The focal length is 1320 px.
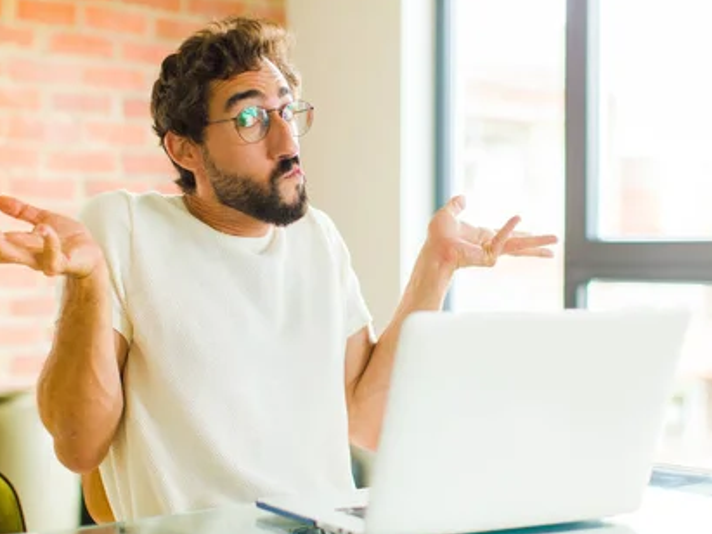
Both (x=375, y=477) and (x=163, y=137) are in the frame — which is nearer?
(x=375, y=477)

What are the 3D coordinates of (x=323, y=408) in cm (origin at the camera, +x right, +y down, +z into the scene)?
(-5, 22, 209)

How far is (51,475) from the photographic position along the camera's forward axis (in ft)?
10.7

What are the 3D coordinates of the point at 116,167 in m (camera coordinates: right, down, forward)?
(-0.67, -0.28, 3.72)

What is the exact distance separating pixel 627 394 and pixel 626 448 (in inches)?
2.4

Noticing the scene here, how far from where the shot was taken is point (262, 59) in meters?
2.25

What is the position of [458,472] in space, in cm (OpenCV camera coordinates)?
(10, 20, 131)

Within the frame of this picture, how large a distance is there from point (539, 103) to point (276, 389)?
6.13 ft

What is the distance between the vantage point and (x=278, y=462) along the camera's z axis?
2.02 m

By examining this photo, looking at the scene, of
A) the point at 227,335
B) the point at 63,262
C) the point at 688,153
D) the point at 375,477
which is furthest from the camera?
the point at 688,153

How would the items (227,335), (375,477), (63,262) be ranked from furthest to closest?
(227,335), (63,262), (375,477)

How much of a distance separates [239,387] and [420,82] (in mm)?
1945

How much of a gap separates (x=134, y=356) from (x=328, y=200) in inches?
77.3

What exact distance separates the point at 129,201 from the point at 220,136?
0.21m

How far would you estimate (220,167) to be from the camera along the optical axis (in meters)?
2.15

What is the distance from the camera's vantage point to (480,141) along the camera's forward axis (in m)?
3.85

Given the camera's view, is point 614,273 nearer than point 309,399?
No

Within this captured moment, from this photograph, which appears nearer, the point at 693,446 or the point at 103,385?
the point at 103,385

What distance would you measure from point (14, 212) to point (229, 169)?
22.0 inches

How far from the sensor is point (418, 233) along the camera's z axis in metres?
3.79

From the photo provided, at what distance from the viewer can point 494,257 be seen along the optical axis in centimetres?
211

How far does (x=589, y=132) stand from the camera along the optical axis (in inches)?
137

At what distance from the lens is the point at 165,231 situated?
2.09 metres
